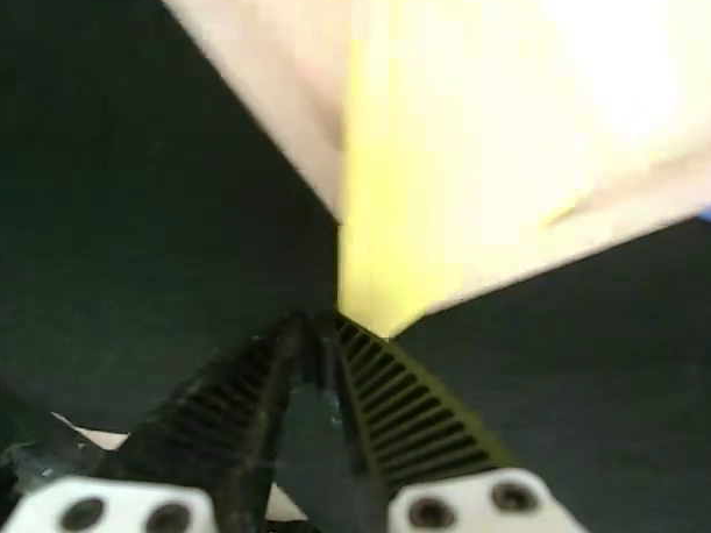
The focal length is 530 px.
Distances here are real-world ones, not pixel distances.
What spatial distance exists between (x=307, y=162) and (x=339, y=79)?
1.9 cm

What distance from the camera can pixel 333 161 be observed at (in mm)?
113

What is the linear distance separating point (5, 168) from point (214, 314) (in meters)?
0.062

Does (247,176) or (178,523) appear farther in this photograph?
(247,176)

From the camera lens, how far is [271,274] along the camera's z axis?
0.138 metres

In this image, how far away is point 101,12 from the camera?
0.319 ft

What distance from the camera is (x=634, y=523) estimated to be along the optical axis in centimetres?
20.9

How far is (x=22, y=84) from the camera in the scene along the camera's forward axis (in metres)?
0.108

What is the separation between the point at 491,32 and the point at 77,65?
3.17 inches

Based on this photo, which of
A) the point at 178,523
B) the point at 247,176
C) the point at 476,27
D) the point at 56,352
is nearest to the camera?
the point at 178,523

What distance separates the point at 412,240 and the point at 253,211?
0.039 m

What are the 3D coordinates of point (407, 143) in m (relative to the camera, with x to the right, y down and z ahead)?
(0.011, -0.026, 0.110)

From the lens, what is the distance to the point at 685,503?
0.644 ft

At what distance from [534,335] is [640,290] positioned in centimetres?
2.8

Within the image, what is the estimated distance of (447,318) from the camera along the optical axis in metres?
0.144

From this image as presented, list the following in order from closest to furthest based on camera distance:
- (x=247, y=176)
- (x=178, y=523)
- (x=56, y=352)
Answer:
(x=178, y=523)
(x=247, y=176)
(x=56, y=352)

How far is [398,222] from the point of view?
0.123 metres

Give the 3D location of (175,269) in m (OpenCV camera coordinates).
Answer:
(-0.048, 0.001, 0.139)

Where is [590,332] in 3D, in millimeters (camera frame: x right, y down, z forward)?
(62, 17, 143)

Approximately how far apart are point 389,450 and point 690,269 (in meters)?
0.088

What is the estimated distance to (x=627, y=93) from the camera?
3.93 inches

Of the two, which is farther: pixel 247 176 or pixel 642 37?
pixel 247 176
